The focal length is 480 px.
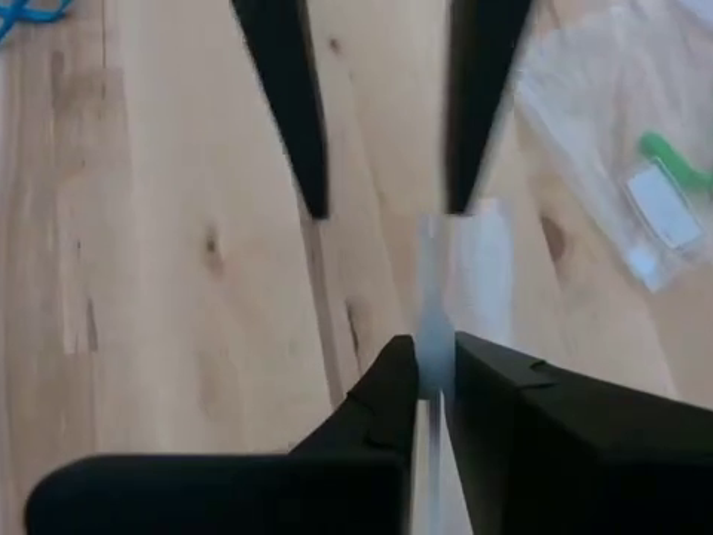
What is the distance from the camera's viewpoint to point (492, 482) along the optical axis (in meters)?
0.07

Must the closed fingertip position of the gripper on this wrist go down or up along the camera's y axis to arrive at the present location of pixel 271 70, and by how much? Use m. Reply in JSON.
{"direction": "up", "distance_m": 0.055}

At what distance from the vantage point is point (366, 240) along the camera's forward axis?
0.27m

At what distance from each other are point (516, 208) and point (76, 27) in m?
0.29

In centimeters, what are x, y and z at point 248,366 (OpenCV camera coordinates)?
(-5.6, 5.1, 25.1)

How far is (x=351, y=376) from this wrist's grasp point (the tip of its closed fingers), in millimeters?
146

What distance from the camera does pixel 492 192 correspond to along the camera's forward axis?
26.8cm

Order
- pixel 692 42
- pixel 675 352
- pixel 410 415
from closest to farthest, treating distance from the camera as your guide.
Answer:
pixel 410 415 → pixel 675 352 → pixel 692 42

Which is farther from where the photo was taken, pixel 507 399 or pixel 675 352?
pixel 675 352

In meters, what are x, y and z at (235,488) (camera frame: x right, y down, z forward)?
(-0.009, 0.016, 0.035)

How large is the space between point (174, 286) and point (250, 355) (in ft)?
0.19

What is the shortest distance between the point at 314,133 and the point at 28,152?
26.7cm

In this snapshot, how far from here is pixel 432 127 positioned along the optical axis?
0.916 ft

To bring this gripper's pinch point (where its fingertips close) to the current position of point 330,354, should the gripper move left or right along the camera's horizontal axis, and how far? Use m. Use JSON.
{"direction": "left", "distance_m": 0.028}

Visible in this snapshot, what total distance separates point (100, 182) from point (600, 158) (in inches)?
11.25

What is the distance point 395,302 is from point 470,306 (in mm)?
40

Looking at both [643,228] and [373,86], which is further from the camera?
[373,86]

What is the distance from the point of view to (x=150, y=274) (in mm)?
265

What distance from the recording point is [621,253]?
0.844ft

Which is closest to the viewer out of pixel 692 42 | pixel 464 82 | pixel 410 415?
pixel 410 415

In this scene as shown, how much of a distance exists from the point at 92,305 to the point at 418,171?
0.19 m

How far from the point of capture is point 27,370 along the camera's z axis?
0.836 ft

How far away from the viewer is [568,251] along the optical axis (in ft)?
0.85

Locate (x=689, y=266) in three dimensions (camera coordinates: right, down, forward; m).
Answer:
(0.181, 0.000, 0.254)

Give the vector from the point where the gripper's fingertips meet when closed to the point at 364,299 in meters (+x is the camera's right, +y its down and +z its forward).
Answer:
(-0.010, -0.002, 0.149)

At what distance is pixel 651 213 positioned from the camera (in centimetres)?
26.0

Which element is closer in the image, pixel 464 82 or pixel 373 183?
pixel 464 82
